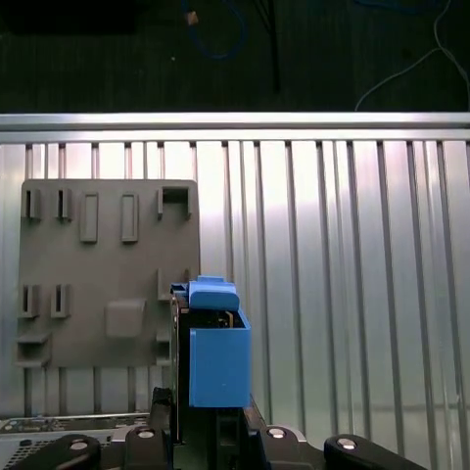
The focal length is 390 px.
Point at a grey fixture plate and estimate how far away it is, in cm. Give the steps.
Position in the image: (106, 244)
Edges: (107, 365), (109, 180)
Span in pixels = √((109 − 107)² + (365 − 180)²) = 185 px
Actual span ≈ 21.3 cm
Distance = focal length × actual span / span in pixels = 390 × 21.3 / 185 = 44.9 cm
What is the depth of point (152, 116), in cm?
47.2
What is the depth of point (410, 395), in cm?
46.4
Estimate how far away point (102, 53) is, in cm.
128.3
